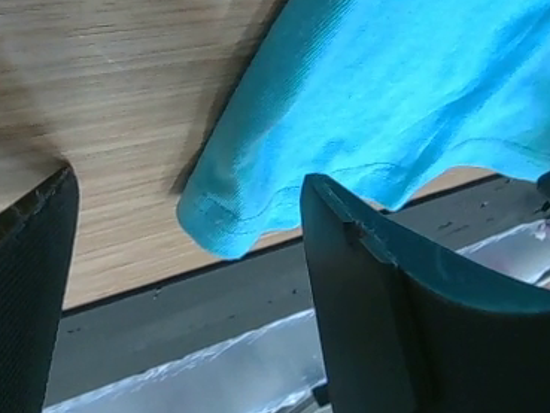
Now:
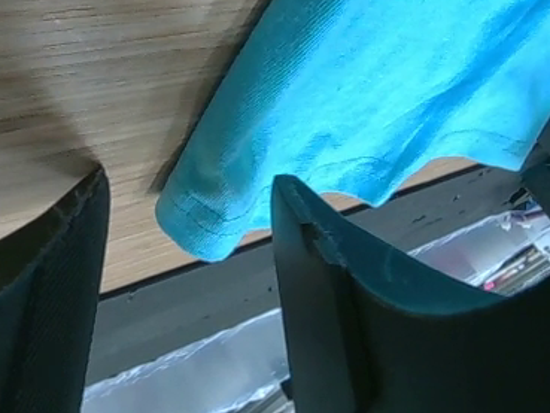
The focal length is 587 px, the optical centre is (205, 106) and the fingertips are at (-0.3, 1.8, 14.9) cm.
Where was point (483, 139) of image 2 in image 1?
[500, 147]
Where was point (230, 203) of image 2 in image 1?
[244, 204]
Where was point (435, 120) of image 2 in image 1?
[450, 127]
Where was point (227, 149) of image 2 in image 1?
[239, 153]
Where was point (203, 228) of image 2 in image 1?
[220, 228]
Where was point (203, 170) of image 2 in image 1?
[218, 172]
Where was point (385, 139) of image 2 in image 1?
[400, 145]
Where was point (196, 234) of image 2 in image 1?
[213, 233]
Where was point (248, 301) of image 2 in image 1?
[272, 303]
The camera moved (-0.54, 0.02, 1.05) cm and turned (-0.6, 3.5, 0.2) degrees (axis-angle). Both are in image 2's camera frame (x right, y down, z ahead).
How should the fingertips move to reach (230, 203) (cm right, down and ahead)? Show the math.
Same point in image 1: (244, 204)
Lens distortion: small
Without the rotation = (244, 204) rotated by (0.6, -3.5, -0.2) degrees = (208, 197)
Shift in x = 208 - 230 = -22 px
Pixels from centre = 208 - 205 = 3 px
Depth = (focal length · move right - pixels from centre · move ahead) / shift = (587 · (-0.54) - 3 · 1.05) / (-22) = (-316.98 - 3.15) / (-22) = -320.13 / (-22) = 14.6 cm
Right of the camera = (x - centre x) · depth / focal length = (230 - 205) · 14.6 / 587 = 0.6 cm
Down from the camera = (y - centre y) · depth / focal length = (203 - 106) · 14.6 / 587 = 2.4 cm
Offset = (right, down, depth) - fingertips = (0.6, 2.4, 14.6) - (-0.3, 1.8, 14.9) = (0.9, 0.6, -0.3) cm
Between the fingers? yes
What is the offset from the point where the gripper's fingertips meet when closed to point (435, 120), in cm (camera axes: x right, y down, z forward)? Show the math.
Same point in image 1: (450, 127)
Lens distortion: small
Without the rotation = (450, 127) rotated by (0.6, -3.5, -0.2) degrees = (409, 120)
Shift in x = 409 - 435 = -26 px
Pixels from centre = 409 - 205 = 204 px
Depth = (focal length · move right - pixels from centre · move ahead) / shift = (587 · (-0.54) - 204 · 1.05) / (-26) = (-316.98 - 214.2) / (-26) = -531.18 / (-26) = 20.4 cm
Right of the camera = (x - centre x) · depth / focal length = (435 - 205) · 20.4 / 587 = 8.0 cm
Down from the camera = (y - centre y) · depth / focal length = (120 - 106) · 20.4 / 587 = 0.5 cm
Offset = (right, down, depth) - fingertips = (8.0, 0.5, 20.4) - (-0.3, 1.8, 14.9) = (8.3, -1.3, 5.5) cm
Between the fingers? no
